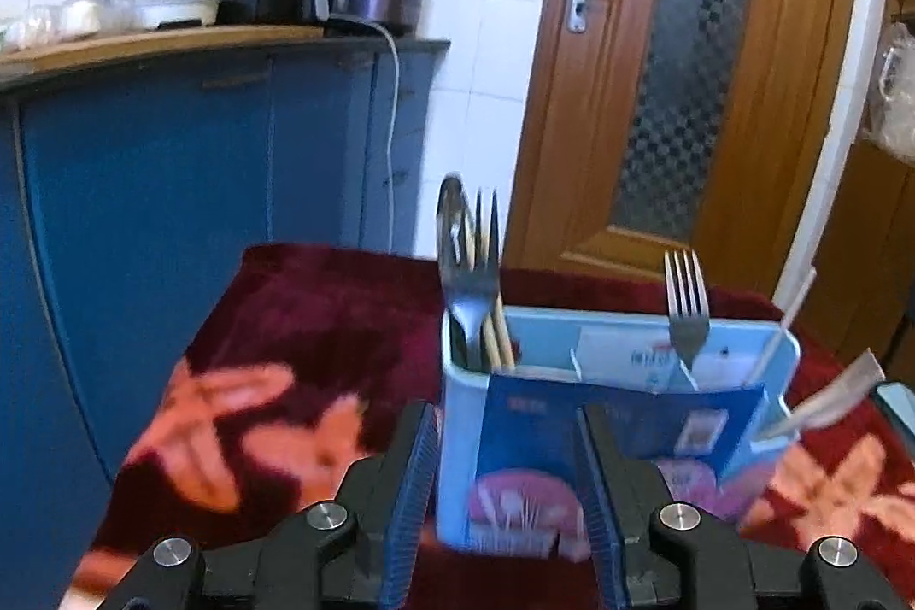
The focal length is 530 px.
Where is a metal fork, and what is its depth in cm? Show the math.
Pixel: (689, 308)
Edge pixels: (684, 251), (692, 364)
Size in the image = √((692 - 684)² + (364 - 251)²) = 113 px
True size ≈ 6.3 cm
Distance = focal length · true size / size in the image = 530 · 6.3 / 113 = 29.5 cm
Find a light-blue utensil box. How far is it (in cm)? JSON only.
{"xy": [504, 486], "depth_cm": 22.1}
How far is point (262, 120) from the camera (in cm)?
77.9
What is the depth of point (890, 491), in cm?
31.8
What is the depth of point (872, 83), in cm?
108.1
